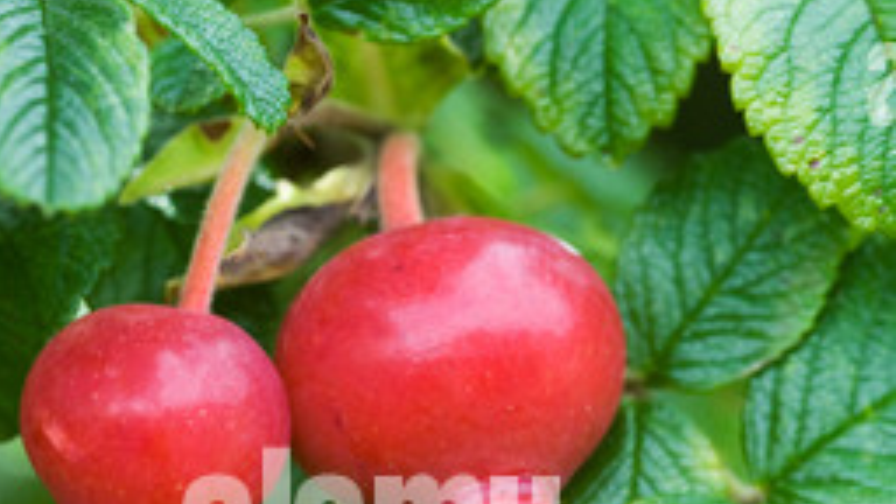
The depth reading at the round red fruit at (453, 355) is 21 centimeters.
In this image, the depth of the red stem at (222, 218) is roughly 22 centimeters.
